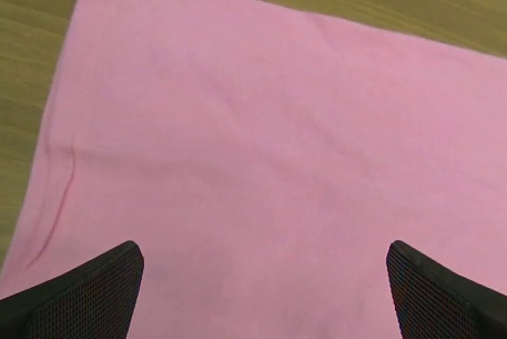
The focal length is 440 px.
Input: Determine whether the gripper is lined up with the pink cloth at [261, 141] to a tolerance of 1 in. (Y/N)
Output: N
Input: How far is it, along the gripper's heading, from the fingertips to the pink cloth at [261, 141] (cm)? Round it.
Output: 12 cm ahead.
